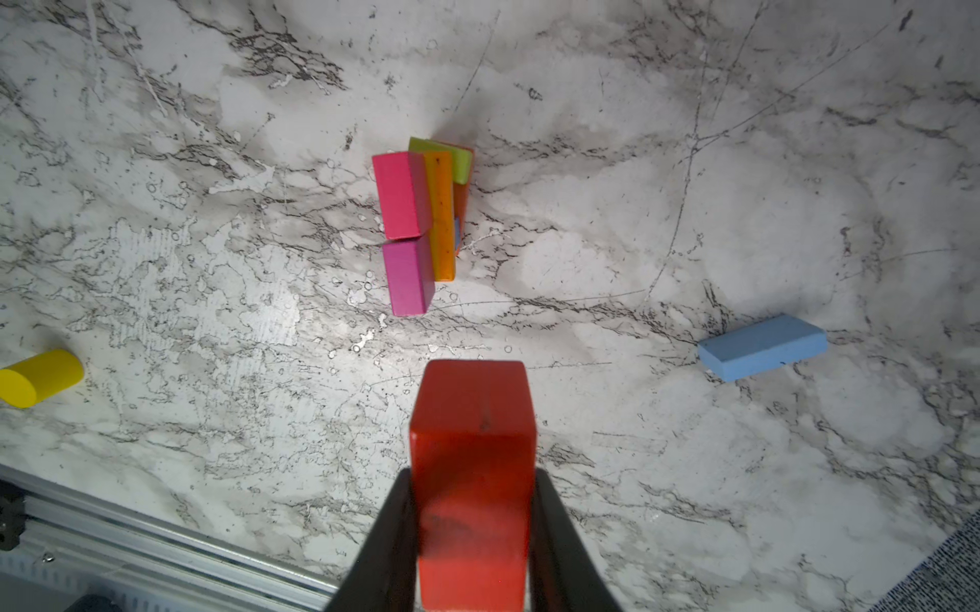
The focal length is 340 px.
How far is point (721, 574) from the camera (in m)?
0.303
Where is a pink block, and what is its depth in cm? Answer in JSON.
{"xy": [399, 169], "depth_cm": 13.0}
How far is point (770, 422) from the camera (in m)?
0.256
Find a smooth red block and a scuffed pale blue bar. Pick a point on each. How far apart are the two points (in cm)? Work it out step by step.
Smooth red block: at (471, 430), depth ~ 7.7 cm
Scuffed pale blue bar: at (781, 340), depth ~ 21.0 cm
Difference across the image ~ 18.9 cm
Depth difference = 21.0 - 7.7 = 13.3 cm
Total distance = sqrt(difference across the image**2 + depth difference**2) = sqrt(18.9**2 + 13.3**2) = 23.1 cm
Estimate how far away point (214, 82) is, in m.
0.205
